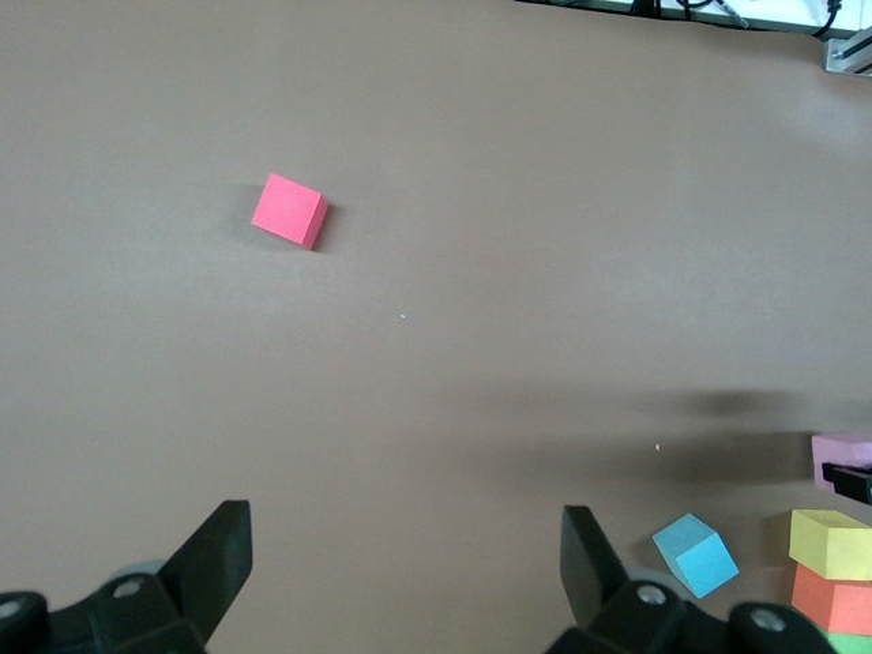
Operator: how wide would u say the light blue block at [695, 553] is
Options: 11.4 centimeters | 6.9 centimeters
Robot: 6.9 centimeters
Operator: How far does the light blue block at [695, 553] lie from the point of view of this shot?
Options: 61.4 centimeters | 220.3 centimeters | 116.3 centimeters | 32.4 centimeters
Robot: 61.4 centimeters
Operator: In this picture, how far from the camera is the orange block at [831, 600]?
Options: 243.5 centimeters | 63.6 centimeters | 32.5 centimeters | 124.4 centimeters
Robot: 63.6 centimeters
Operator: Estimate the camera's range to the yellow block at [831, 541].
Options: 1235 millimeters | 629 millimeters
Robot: 629 millimeters
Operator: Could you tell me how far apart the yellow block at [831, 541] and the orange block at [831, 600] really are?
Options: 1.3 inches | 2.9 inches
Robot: 2.9 inches
